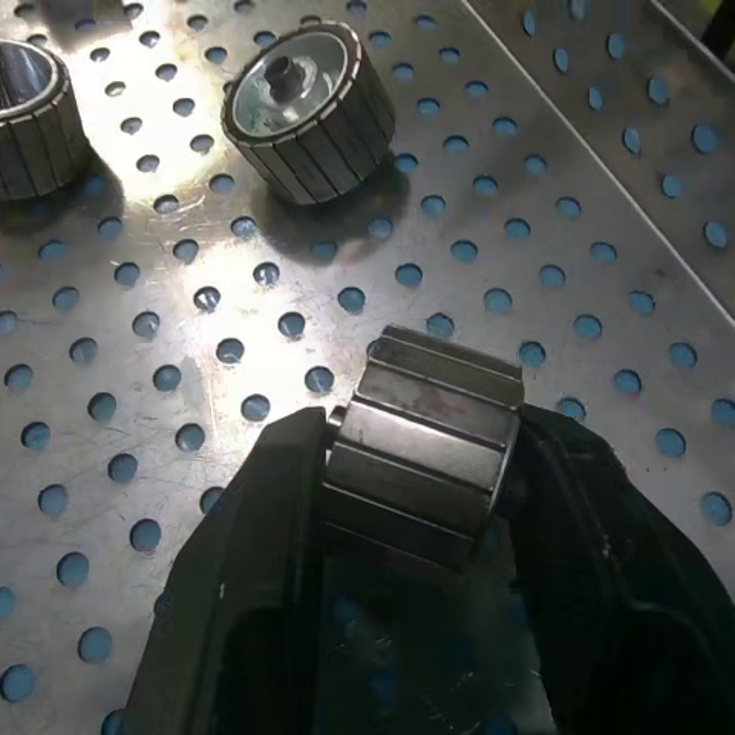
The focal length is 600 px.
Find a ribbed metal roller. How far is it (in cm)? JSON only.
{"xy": [308, 114], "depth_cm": 12.4}
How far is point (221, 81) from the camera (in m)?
0.161
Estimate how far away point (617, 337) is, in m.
0.124
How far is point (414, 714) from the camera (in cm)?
9.9
